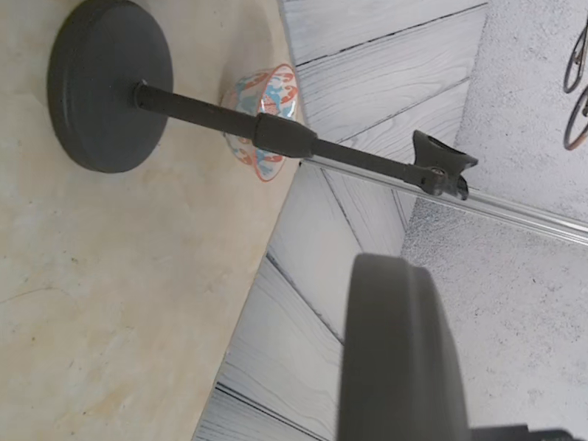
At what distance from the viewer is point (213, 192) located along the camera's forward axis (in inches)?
23.58

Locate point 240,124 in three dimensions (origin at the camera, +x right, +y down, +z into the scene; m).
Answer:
(-0.034, -0.063, 0.375)

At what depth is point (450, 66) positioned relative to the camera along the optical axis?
656 millimetres

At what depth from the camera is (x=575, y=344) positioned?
0.783 meters

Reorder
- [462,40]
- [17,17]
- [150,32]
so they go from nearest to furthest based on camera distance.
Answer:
[17,17] → [150,32] → [462,40]

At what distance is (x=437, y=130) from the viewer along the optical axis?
77.5cm

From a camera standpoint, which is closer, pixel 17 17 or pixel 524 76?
pixel 17 17

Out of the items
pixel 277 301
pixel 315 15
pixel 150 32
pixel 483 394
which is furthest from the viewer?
pixel 277 301

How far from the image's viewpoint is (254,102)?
0.523 metres

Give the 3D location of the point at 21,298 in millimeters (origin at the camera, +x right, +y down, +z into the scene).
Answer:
(-176, 51, 378)

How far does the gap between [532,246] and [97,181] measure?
740mm

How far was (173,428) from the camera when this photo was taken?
2.158ft

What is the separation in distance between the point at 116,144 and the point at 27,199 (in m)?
0.069

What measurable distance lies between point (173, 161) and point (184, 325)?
20.4 cm

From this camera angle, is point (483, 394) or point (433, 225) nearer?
point (483, 394)

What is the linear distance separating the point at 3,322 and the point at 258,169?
289 mm

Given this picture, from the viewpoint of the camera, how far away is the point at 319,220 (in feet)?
3.045

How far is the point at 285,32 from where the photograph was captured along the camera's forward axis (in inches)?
26.51

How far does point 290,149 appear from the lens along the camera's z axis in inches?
14.53

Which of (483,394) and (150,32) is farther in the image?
(483,394)

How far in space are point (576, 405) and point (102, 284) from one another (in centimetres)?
73.8

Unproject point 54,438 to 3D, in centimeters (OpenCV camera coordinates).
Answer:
(-18.8, 16.8, 44.5)

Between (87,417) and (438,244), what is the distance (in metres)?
0.616
